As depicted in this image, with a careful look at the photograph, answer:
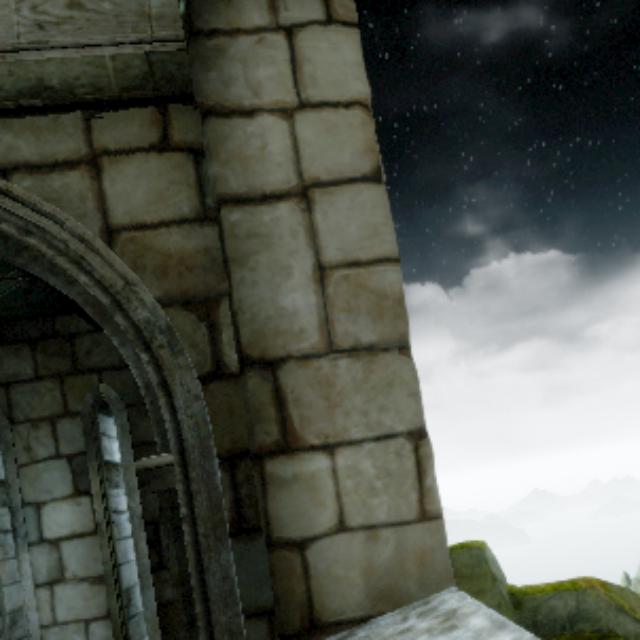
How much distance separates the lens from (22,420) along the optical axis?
6368 mm

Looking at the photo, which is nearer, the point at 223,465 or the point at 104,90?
the point at 223,465

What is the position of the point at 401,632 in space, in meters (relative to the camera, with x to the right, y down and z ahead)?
(0.27, 1.05, 2.12)

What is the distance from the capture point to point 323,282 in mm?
2890

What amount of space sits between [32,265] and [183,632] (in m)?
1.76

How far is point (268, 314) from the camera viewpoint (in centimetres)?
284

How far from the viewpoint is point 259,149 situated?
3.03 m

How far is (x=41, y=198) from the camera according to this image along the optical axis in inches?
132

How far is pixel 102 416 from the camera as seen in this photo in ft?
21.5

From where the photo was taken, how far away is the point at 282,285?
288 centimetres

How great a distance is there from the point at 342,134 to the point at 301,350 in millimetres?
938

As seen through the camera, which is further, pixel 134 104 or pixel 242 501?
pixel 134 104

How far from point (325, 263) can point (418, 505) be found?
1062 mm

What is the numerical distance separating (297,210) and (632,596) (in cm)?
507

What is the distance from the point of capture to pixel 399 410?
8.99 feet

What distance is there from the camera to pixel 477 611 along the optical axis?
2002 millimetres

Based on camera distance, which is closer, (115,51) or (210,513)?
(210,513)

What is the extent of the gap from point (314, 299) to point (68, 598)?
4.52 m

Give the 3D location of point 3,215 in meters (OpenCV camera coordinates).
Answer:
(-1.33, -0.41, 3.31)

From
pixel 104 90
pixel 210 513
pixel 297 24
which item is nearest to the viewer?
pixel 210 513

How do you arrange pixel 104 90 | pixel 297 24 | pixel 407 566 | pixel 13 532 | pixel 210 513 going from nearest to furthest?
pixel 407 566 → pixel 210 513 → pixel 297 24 → pixel 104 90 → pixel 13 532

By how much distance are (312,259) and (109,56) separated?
54.0 inches

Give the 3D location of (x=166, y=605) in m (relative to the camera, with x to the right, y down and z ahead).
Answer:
(-1.35, 2.54, 5.92)
